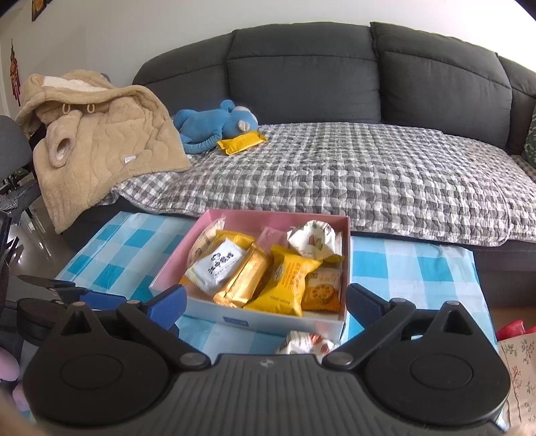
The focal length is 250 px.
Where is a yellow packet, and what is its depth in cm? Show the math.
Pixel: (248, 140)
Edge pixels: (221, 148), (264, 136)
Size in the image = sqrt((264 - 221)**2 + (148 - 136)**2) = 45 px
Physical size ~ 12.4 cm
Distance = focal length * physical size / size in the image = 250 * 12.4 / 45 = 68.9 cm
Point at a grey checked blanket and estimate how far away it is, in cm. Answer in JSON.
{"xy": [425, 183], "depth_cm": 39.3}
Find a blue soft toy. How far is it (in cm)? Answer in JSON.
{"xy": [201, 129], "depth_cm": 73.2}
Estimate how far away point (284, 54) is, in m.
0.77
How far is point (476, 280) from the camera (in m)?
0.28
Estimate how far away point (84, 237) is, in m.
0.75
